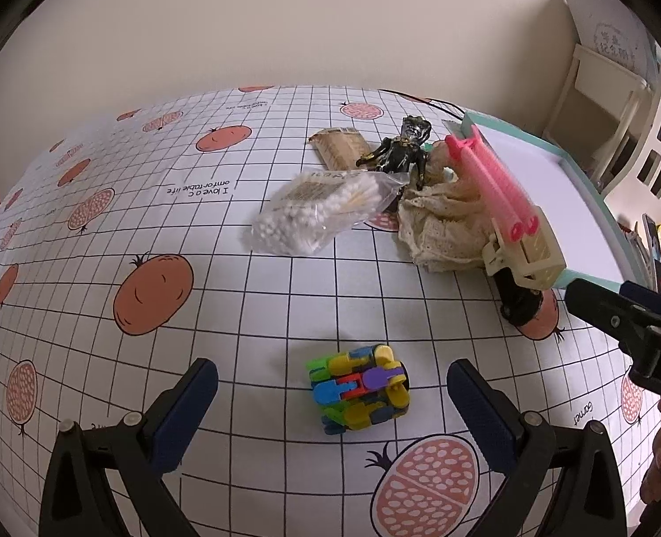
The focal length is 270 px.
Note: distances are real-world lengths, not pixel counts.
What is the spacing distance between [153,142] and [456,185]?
382 millimetres

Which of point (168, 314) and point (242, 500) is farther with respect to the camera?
point (168, 314)

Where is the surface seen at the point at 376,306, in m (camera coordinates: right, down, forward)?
(0.029, 0.023, 0.167)

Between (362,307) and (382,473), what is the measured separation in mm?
99

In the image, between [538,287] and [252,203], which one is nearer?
[538,287]

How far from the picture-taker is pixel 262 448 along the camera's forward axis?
0.11 meters

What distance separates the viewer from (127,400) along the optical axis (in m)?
0.12

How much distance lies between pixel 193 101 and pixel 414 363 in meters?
0.53

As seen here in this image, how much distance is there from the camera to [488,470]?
10.5 cm

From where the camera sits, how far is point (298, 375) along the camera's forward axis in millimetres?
139

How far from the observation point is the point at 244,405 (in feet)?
0.41

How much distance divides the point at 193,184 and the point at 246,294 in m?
0.14

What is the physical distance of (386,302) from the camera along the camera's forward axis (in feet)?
0.55

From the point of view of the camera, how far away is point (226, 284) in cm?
17.0

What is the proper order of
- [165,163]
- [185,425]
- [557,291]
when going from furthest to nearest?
[165,163] > [557,291] > [185,425]

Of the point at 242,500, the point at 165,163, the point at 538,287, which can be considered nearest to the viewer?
the point at 242,500

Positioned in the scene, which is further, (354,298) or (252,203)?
(252,203)

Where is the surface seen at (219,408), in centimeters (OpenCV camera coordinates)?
(-6.0, 7.5, 12.4)

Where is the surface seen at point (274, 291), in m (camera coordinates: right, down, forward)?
(-0.036, 0.014, 0.169)

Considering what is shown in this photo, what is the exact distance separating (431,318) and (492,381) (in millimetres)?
59

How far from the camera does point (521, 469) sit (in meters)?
0.04

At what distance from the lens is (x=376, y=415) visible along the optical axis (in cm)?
10.3

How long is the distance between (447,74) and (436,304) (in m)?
0.51
